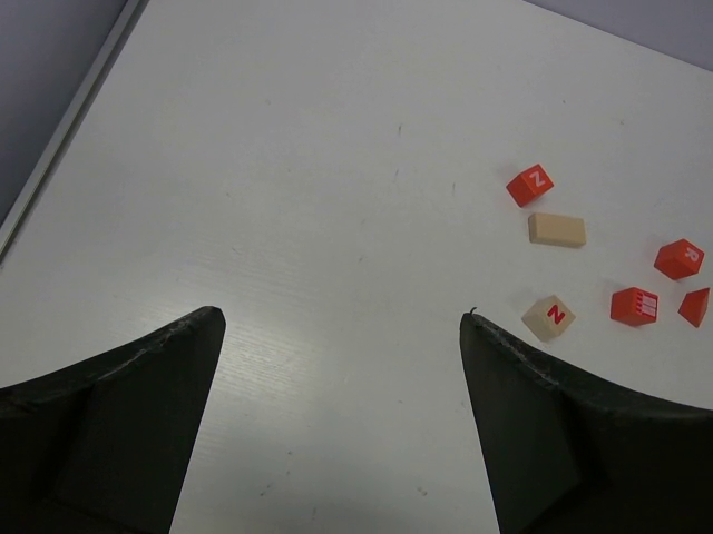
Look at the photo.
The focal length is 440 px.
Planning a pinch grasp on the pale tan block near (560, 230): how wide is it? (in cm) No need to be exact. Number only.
3
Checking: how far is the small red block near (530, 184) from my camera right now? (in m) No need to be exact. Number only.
0.45
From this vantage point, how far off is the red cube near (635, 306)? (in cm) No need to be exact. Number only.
43
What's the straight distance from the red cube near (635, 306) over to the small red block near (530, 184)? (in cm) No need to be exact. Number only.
16
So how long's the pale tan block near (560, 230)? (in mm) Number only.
62
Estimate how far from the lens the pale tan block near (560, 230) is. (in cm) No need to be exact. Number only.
46
